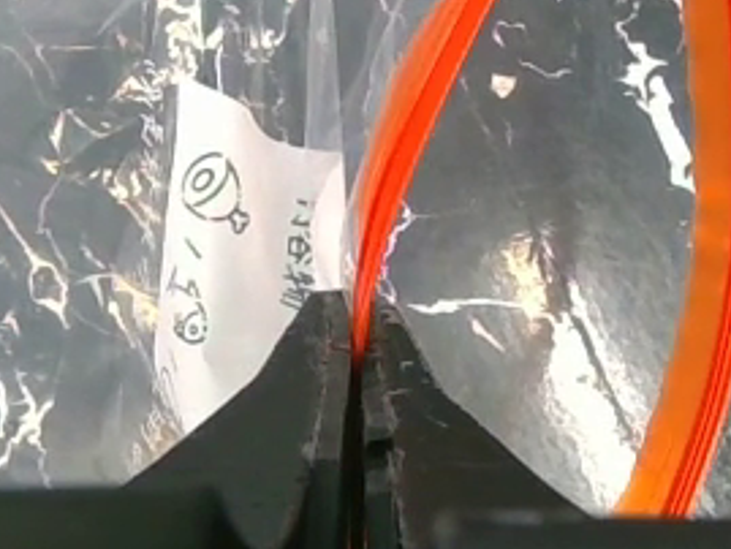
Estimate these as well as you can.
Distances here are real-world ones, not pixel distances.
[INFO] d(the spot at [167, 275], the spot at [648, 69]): 13.6 cm
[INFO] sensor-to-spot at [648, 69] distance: 27.0 cm
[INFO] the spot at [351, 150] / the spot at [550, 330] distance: 6.9 cm
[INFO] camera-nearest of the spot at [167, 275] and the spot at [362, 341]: The spot at [362, 341]
